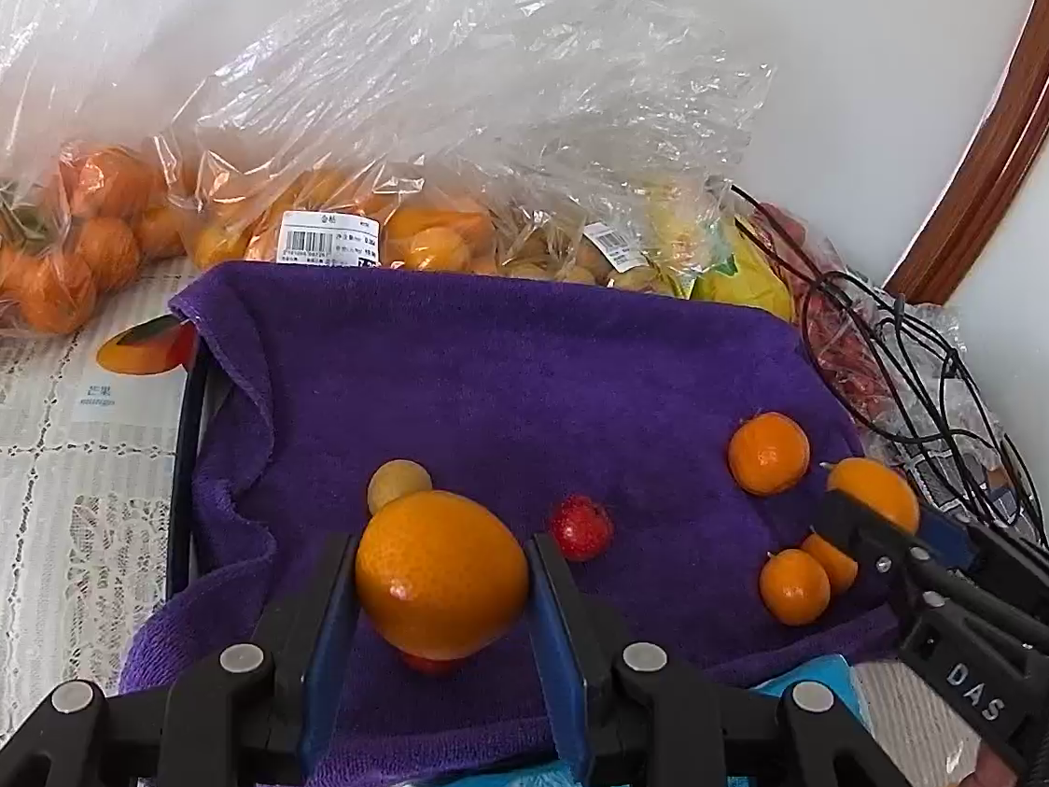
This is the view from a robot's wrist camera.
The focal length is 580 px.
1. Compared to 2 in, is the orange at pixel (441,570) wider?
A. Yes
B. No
B.
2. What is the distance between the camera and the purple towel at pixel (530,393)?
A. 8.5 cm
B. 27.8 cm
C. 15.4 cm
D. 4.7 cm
B.
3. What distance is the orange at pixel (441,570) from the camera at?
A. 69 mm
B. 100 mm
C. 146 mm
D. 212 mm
B.
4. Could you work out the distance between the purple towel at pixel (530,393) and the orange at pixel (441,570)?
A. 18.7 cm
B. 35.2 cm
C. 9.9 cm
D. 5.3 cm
A.
